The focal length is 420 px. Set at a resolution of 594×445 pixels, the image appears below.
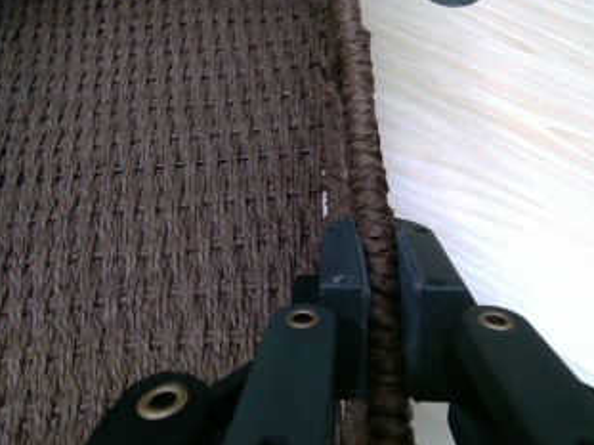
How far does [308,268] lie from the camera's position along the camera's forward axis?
0.653 feet

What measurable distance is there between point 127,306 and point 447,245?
6.47 inches

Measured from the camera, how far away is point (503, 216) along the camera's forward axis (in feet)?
0.723

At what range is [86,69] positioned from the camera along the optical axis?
285mm

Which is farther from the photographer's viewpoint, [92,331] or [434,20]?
[434,20]

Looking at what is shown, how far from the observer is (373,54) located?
0.945 ft

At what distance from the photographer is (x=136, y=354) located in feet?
0.631

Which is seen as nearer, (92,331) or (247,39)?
(92,331)

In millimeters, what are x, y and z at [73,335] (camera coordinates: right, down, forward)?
(-103, 52, 201)

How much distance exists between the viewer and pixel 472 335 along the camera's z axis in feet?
0.222

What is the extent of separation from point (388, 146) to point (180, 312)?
0.494 feet

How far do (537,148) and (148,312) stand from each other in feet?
0.768

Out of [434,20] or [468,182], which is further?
[434,20]

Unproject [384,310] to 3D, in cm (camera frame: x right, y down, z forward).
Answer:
(2.1, 2.0, 9.5)

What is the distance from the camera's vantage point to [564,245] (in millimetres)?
209

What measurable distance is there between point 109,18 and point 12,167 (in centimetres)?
13.2

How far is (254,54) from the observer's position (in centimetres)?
27.4

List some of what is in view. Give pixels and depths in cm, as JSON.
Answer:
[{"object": "brown woven basket", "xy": [121, 184], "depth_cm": 23.9}]
